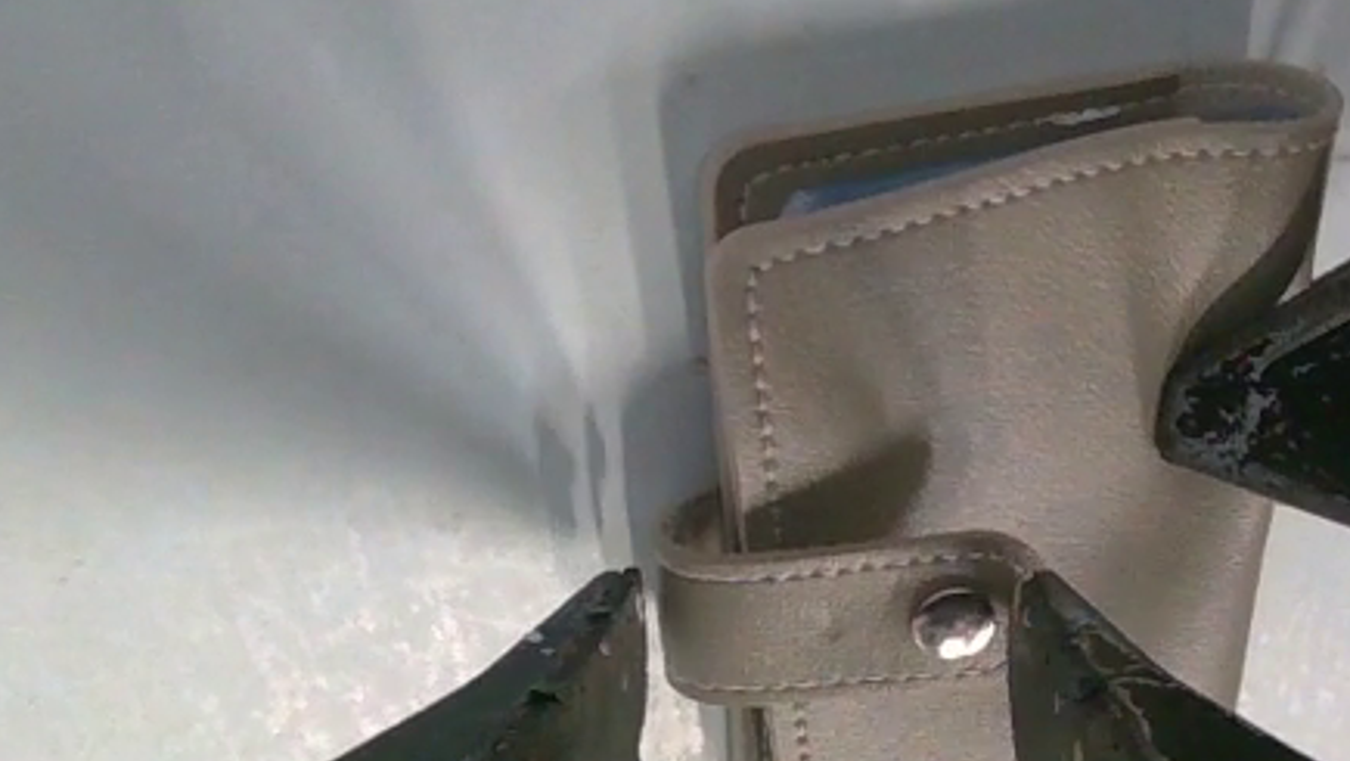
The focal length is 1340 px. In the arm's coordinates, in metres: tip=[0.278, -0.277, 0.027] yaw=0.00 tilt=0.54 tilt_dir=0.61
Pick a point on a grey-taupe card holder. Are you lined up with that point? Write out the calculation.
Grey-taupe card holder: at (979, 259)
Where the gripper would land: (811, 585)
Gap right in the picture ≈ 0.022 m
Gap up in the picture ≈ 0.033 m
Picture right, in the arm's axes = (cos(yaw), sin(yaw)) = (cos(0.00), sin(0.00)) = (1.000, 0.000)
Picture up, in the arm's axes = (-sin(yaw), cos(yaw)) = (0.000, 1.000)
Move = gap right × picture right + gap up × picture up = 0.022 × (1.000, 0.000) + 0.033 × (0.000, 1.000) = (0.022, 0.033) m
Goal = tip + move = (0.278, -0.277) + (0.022, 0.033) = (0.300, -0.244) m
Length of the move = √(0.022² + 0.033²) = 0.040 m
Lined up (within 0.02 m)? 0.040 ≥ 0.02, so no
